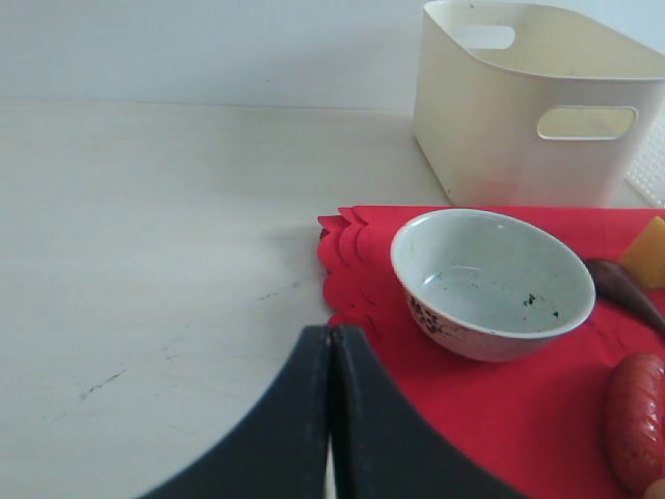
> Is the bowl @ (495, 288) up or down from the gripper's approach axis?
down
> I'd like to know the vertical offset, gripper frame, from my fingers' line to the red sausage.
down: 11.4 cm
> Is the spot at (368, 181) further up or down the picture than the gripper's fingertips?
up
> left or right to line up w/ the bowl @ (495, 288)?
right
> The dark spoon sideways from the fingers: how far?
right: 20.5 cm
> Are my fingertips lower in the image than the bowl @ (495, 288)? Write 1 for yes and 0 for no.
1
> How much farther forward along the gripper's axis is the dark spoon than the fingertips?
23.5 cm
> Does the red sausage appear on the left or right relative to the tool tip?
right
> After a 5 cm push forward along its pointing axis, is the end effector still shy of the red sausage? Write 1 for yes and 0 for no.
1
